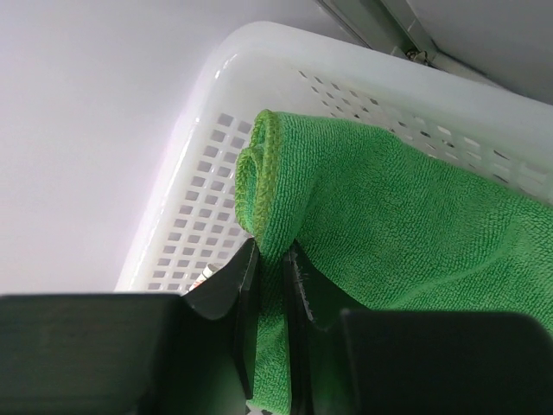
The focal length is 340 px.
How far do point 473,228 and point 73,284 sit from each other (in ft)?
0.811

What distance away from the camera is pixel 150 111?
0.183 m

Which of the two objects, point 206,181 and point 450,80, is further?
point 206,181

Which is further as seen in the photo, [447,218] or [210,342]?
[447,218]

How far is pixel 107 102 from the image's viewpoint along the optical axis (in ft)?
0.546

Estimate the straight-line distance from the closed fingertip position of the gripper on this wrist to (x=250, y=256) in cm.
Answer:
3.5

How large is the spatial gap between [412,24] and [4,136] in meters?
0.238

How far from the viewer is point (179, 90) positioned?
0.185 meters

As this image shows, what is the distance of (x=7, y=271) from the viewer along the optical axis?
19.7 cm

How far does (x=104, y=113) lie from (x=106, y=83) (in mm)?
16

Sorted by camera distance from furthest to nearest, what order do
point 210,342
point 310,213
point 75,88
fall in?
point 75,88
point 310,213
point 210,342

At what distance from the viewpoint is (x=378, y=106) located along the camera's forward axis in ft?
0.478

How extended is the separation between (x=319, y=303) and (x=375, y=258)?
0.068 metres

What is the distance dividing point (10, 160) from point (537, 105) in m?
0.210

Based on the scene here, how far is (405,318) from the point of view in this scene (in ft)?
0.109

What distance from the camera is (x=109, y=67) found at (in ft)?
0.513

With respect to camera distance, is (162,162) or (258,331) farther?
(162,162)

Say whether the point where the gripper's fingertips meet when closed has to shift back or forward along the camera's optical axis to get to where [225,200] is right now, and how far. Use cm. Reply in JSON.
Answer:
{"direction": "forward", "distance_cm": 7.5}

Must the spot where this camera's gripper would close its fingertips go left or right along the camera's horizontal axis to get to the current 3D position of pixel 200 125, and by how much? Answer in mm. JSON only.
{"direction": "left", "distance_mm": 41}

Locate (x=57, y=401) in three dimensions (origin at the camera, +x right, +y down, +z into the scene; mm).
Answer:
(-19, 16, 28)

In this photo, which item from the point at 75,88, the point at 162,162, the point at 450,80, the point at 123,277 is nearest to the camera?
the point at 450,80

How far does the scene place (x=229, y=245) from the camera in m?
0.246

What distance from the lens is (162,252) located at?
221 mm

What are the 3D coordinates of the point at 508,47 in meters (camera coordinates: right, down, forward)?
(0.120, -0.083, 0.175)

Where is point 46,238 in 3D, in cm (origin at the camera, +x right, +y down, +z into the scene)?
(-13.7, 1.8, 19.7)

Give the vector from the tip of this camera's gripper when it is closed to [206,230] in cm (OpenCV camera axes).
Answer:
(-4.6, -0.2, 8.0)

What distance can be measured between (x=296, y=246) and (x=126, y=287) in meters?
0.151
